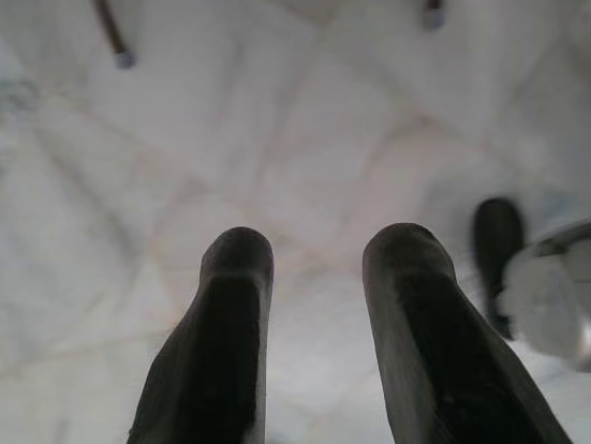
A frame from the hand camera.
Question: Can you tell how far the spot at pixel [462, 216] is from the camera, in inches?
Answer: 23.6 inches

Question: Given the floor seen at [295, 114] and the spot at pixel [236, 233], return the one closer to the camera.
Answer: the spot at pixel [236, 233]

Question: Of the two, the spot at pixel [413, 32] and the spot at pixel [16, 88], which is closest to the camera?
Answer: the spot at pixel [413, 32]

Question: Guess how far the spot at pixel [200, 147] is from the lens. [inches]
Answer: 26.0 inches

